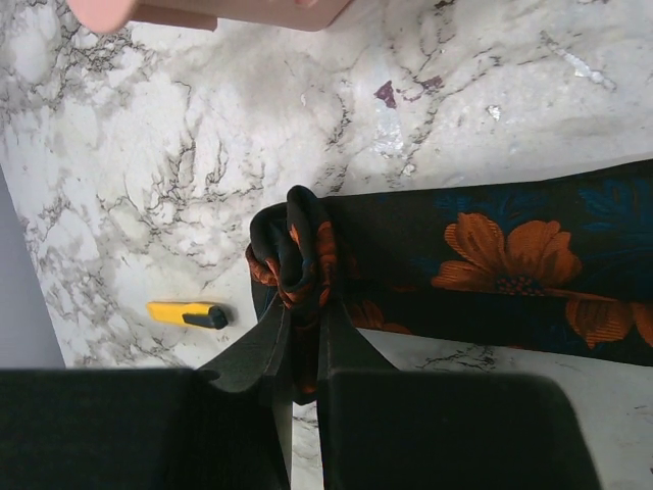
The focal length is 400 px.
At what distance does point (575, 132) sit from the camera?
10.6 centimetres

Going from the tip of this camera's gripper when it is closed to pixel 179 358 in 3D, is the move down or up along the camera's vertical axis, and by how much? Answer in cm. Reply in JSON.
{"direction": "down", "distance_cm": 6.0}

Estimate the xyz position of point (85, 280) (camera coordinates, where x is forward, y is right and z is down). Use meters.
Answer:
(0.375, -0.232, 0.029)

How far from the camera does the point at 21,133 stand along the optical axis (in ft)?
1.274

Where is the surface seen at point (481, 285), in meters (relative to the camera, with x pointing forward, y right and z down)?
(0.119, 0.045, 0.010)

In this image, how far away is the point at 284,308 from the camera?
122 millimetres

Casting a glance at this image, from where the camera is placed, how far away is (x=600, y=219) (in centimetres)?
9.5

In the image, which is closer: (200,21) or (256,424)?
(256,424)

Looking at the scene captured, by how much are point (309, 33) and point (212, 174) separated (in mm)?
91

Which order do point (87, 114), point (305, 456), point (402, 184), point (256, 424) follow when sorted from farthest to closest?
1. point (87, 114)
2. point (305, 456)
3. point (402, 184)
4. point (256, 424)

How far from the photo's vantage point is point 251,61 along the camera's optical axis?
0.570ft

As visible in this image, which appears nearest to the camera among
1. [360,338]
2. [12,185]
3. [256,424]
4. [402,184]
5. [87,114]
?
[256,424]

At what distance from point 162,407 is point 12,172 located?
53.2 cm

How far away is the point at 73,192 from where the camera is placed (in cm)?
33.9

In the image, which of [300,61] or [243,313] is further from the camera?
[243,313]

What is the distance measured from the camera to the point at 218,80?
0.622 ft

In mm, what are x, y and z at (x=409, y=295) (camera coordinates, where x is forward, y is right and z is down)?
(141, 28, 16)

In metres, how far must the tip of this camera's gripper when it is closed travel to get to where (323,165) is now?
0.055

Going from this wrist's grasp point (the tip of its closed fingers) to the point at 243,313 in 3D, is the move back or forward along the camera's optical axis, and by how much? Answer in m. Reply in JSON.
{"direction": "forward", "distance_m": 0.074}

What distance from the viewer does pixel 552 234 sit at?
0.333 ft

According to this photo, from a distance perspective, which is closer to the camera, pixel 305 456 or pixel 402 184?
pixel 402 184

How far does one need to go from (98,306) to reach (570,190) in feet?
1.284

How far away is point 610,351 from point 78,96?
348mm

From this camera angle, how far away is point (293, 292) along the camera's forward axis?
0.384ft

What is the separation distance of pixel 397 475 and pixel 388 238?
0.351 feet

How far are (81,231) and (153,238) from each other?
0.429 ft

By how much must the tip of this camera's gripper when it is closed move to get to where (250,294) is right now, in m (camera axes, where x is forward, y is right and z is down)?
(0.066, -0.036, 0.005)
